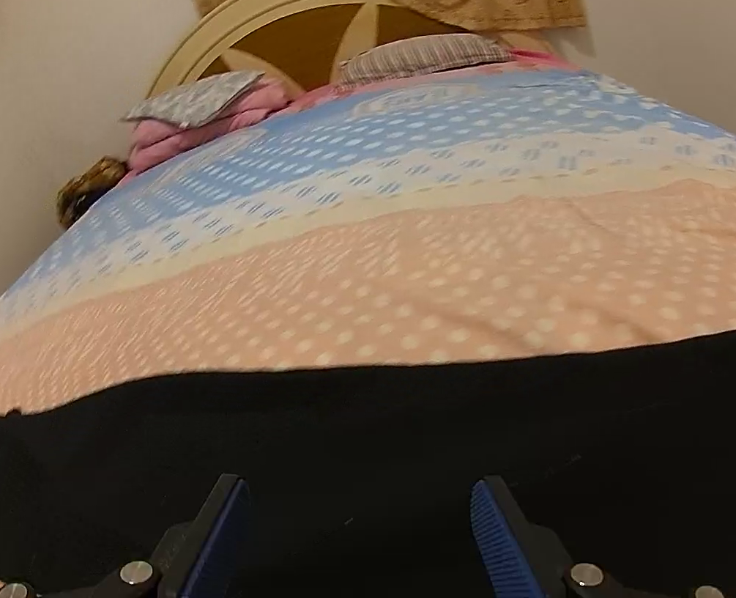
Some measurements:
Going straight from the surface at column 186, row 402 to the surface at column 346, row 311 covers 113 millimeters.
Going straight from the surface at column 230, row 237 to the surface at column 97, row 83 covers 1917 millimeters.
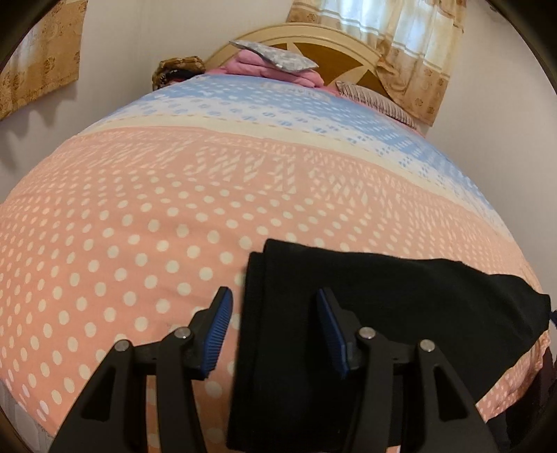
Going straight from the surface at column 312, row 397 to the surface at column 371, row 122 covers 900 millimeters.
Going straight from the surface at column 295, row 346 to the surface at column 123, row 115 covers 518 millimeters.
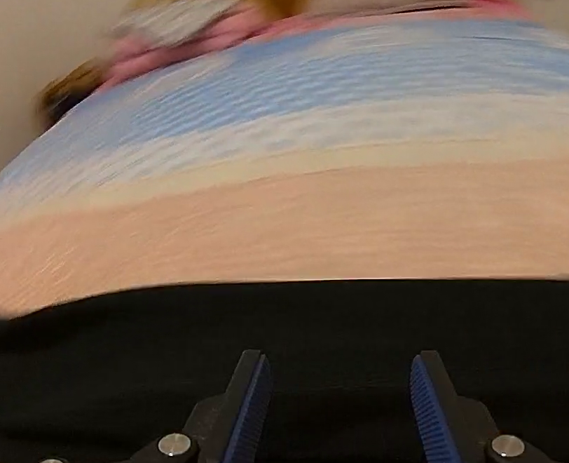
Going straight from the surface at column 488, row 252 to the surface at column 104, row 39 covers 2216 millimeters.
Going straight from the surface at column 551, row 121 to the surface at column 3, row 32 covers 2474 millimeters.
